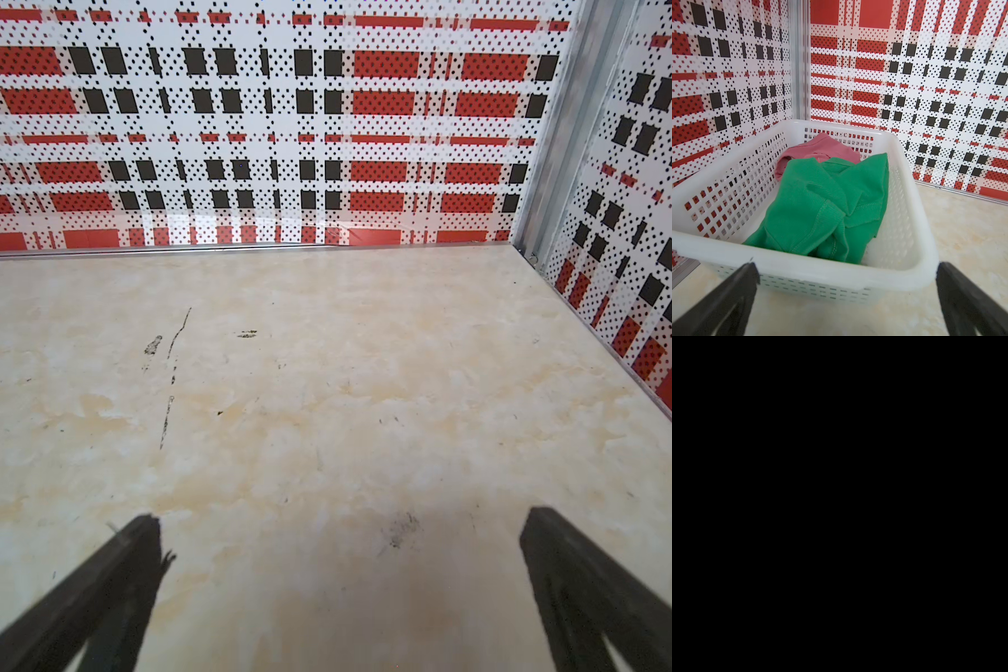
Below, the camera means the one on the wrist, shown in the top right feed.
Please report the distance between the lens and the white basket @ (914, 186). -> About 251 mm from the camera.
How far do I need to slide sideways to line up with the white basket @ (914, 186)? -> Roughly 94 mm to the right.
